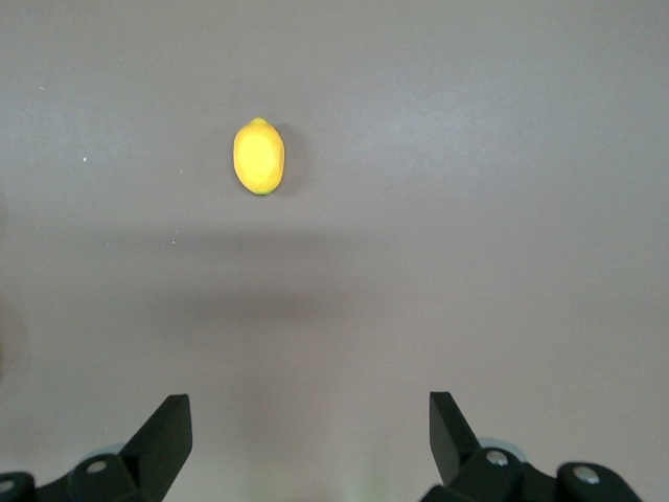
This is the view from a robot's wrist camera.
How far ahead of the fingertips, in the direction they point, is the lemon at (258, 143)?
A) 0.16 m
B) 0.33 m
B) 0.33 m
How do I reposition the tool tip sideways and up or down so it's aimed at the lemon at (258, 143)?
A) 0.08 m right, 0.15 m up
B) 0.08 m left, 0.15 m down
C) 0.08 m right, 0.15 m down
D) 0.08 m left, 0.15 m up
D) 0.08 m left, 0.15 m up
